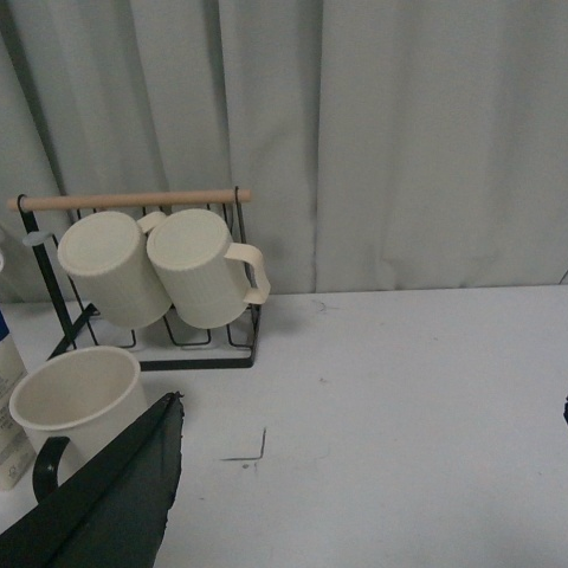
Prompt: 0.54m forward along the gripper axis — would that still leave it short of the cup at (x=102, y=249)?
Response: No

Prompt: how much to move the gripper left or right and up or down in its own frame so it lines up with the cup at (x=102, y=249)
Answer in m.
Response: Left by 0.198m / down by 0.105m

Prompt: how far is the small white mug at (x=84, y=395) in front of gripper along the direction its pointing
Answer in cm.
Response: ~22.9cm

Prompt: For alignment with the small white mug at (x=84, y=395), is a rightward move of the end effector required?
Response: No

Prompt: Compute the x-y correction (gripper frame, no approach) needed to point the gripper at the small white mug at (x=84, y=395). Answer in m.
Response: Left by 0.211m / down by 0.214m

